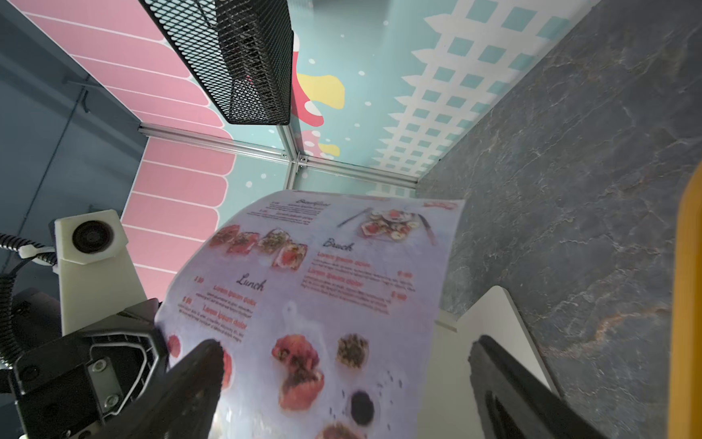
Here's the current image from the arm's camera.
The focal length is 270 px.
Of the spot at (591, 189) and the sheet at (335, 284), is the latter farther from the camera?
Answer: no
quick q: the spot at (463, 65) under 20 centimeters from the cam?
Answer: no
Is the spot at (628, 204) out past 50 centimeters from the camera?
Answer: no
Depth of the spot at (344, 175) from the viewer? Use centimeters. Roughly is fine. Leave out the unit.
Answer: 93
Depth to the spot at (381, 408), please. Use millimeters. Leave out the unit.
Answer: 92
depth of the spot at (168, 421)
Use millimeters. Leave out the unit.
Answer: 69
